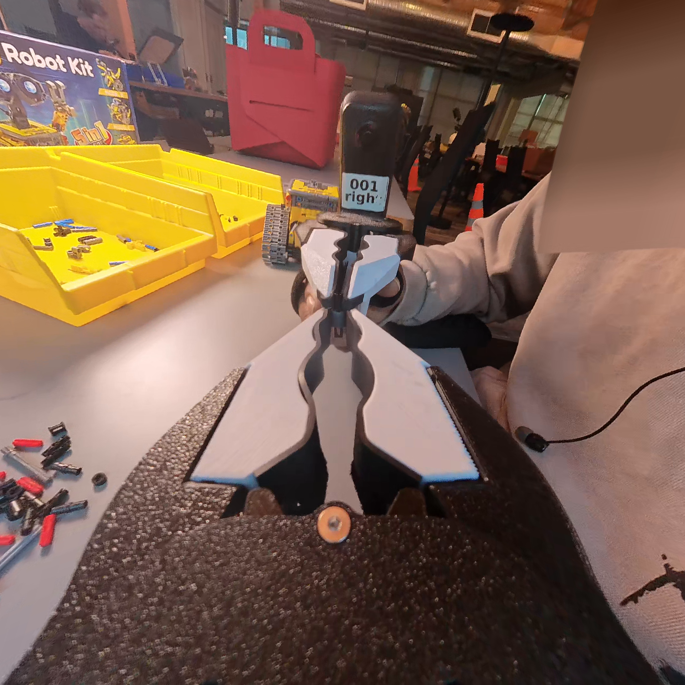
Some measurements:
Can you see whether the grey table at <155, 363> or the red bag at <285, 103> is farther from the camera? The red bag
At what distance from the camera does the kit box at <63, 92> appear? 44.3cm
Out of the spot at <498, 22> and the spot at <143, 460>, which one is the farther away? The spot at <498, 22>
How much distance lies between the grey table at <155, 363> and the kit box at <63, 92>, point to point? 50.6cm
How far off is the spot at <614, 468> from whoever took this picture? 17.6cm
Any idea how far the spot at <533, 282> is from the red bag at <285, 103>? 88.8cm
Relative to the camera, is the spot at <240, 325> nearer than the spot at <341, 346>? No
